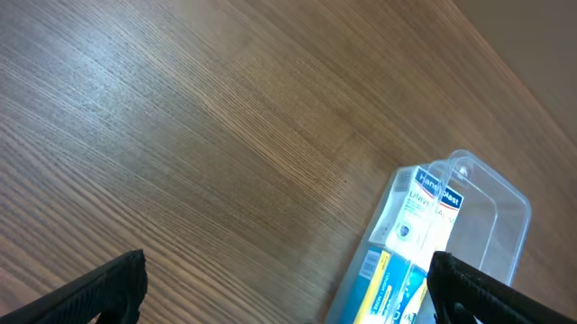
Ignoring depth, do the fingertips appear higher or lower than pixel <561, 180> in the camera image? lower
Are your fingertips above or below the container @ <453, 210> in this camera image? below
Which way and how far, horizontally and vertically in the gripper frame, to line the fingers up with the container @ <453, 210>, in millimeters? 201 millimeters to the right / 136 millimeters down
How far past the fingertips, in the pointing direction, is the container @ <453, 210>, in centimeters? ~22.3 centimeters
